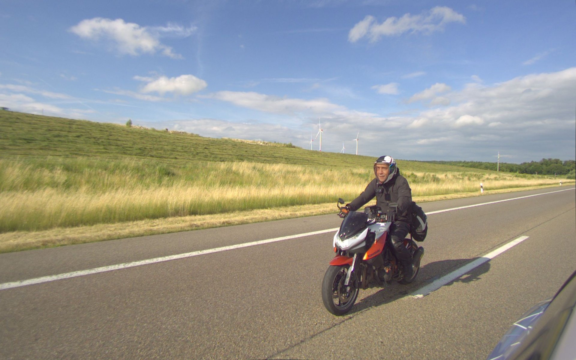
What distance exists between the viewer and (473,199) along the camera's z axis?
19592 millimetres

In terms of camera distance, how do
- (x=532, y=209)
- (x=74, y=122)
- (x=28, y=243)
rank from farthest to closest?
(x=74, y=122), (x=532, y=209), (x=28, y=243)

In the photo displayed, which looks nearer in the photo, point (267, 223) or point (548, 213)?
point (267, 223)

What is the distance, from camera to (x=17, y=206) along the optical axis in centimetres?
947

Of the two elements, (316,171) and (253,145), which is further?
(253,145)

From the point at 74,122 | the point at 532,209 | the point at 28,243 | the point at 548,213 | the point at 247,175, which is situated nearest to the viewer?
the point at 28,243

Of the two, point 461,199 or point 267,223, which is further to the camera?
point 461,199

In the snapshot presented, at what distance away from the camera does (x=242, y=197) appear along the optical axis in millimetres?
14746

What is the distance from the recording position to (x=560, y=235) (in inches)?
296

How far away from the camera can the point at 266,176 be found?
95.4 ft

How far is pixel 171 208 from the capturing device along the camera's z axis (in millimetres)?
11879

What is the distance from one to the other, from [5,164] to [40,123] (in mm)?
34549

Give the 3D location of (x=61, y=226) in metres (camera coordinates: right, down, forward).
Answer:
(-6.96, 1.50, 9.30)

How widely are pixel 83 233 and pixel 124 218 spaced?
2159 millimetres

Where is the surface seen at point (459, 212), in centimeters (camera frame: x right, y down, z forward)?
(733, 145, 1246)

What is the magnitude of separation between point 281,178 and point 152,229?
61.6ft

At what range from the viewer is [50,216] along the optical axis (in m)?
9.52

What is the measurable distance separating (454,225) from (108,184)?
60.6 feet

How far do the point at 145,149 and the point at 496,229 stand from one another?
39127 millimetres

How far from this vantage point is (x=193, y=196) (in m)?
13.2

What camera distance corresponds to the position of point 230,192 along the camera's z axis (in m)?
14.0

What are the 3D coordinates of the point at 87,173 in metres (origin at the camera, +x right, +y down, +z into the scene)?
(-14.09, -0.23, 21.30)

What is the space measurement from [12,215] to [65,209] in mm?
1326
